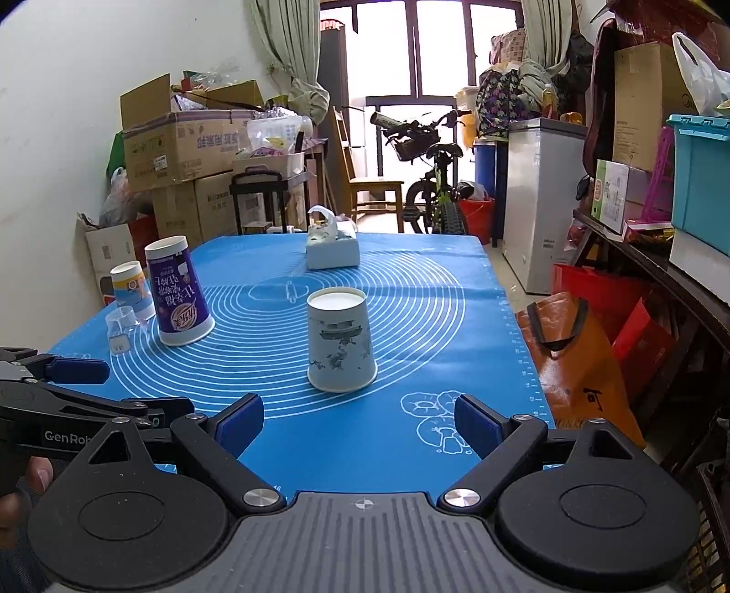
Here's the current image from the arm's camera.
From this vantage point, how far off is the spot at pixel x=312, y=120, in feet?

5.5

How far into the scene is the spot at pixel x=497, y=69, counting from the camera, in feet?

5.1

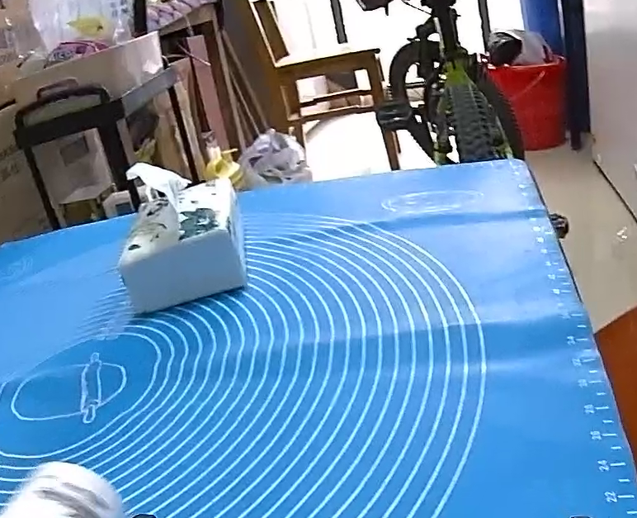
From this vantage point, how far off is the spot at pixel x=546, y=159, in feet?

6.2

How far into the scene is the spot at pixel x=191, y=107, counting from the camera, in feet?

5.6

